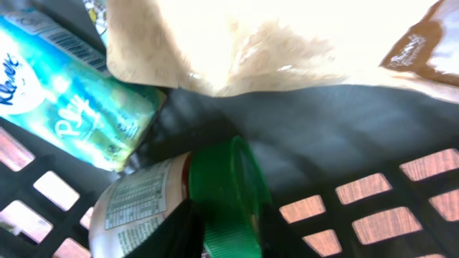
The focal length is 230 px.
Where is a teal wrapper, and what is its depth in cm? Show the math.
Location: (87, 111)
Endpoints: (37, 135), (89, 45)
Apparent size = sqrt((89 - 37)^2 + (135 - 45)^2) = 104 px
Physical size: about 5.2 cm
Distance = focal length * physical size / apparent size = 230 * 5.2 / 104 = 11.5 cm
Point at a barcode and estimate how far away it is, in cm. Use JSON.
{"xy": [62, 39], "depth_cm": 10.6}
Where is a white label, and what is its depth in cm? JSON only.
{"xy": [138, 200], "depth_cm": 10.6}
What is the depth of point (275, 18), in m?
0.070
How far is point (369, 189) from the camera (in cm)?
13.1
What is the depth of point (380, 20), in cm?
7.0
